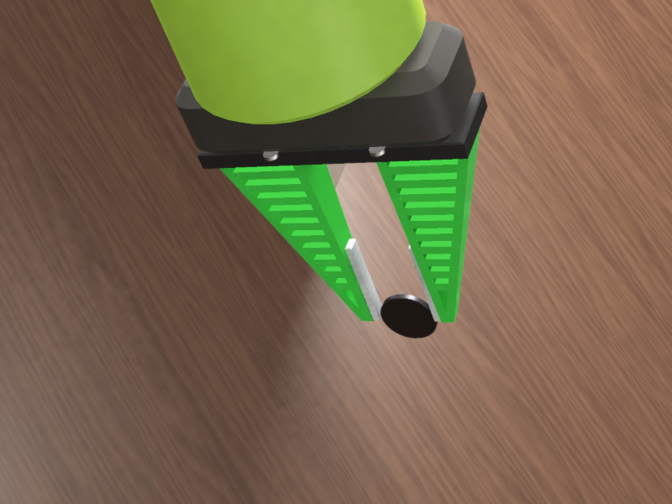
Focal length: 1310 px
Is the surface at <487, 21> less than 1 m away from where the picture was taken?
No
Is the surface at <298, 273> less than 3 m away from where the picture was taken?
Yes
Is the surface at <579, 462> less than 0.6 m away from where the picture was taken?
No
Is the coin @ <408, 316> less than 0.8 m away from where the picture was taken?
Yes
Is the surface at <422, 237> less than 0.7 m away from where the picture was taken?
Yes
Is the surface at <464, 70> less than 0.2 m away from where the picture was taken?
No
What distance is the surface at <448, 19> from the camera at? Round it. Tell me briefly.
The camera is separated from the surface at <448, 19> by 1.6 m.
